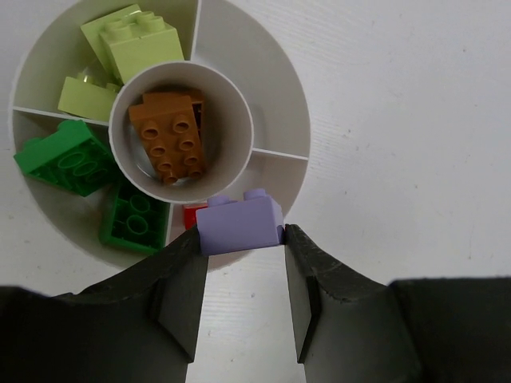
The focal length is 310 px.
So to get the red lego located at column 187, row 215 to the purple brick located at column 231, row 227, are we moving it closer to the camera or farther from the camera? Closer.
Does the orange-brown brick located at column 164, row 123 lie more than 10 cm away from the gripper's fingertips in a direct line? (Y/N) N.
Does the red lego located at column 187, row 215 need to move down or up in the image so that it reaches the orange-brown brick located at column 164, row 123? Up.
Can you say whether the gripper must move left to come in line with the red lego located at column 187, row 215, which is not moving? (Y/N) Y.
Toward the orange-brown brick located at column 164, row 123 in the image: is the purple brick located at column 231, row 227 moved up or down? Up.
